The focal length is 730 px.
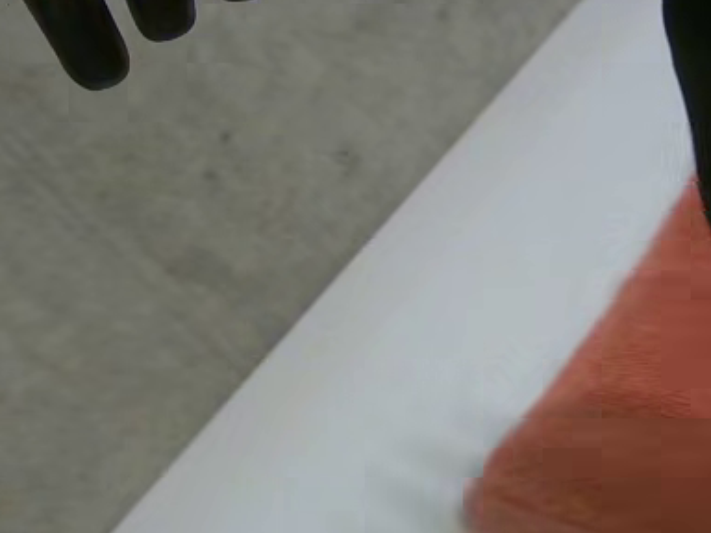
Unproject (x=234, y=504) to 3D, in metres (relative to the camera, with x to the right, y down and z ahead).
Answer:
(-0.077, 0.150, 0.472)

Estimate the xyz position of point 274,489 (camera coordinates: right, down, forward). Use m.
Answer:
(-0.048, 0.132, 0.442)

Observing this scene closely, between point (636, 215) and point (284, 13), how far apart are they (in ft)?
1.465

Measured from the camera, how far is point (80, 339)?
24.03 inches

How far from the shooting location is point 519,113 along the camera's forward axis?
67.0cm

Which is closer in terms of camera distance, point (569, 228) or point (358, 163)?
point (569, 228)

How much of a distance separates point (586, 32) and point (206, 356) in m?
0.489

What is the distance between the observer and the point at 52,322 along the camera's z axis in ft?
1.975

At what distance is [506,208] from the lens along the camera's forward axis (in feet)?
1.673

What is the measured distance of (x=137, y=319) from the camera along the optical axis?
630 mm

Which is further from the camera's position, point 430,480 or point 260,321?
point 260,321

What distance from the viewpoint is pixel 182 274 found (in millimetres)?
647

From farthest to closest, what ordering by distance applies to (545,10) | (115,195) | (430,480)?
(545,10), (115,195), (430,480)

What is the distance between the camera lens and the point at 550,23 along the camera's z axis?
0.833 meters

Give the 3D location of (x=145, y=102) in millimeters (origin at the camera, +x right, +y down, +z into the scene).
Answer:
(-186, -146, 638)

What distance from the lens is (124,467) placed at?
62.2 cm

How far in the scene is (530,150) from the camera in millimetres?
567

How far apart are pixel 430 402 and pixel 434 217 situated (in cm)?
26.0

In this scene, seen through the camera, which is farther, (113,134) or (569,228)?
(113,134)

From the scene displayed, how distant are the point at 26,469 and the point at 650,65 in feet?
1.875

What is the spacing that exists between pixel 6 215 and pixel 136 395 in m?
0.183

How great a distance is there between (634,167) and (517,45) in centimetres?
44.4

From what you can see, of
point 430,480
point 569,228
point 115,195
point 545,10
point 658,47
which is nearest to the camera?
point 430,480
